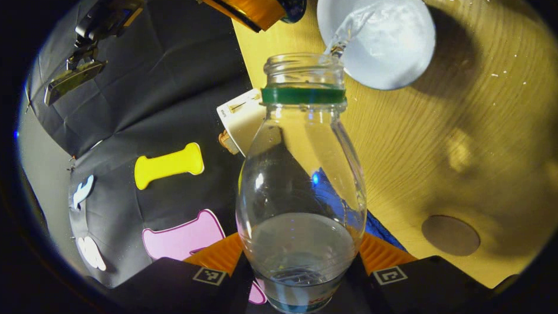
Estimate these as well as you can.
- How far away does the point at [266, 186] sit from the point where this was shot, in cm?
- 7.6 cm or so.
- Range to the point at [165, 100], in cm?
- Approximately 54.6 cm.
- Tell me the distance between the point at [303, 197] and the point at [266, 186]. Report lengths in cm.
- It comes to 1.5 cm.
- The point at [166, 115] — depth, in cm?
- Maybe 56.6 cm.
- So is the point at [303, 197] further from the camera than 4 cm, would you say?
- yes
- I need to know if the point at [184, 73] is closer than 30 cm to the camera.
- no
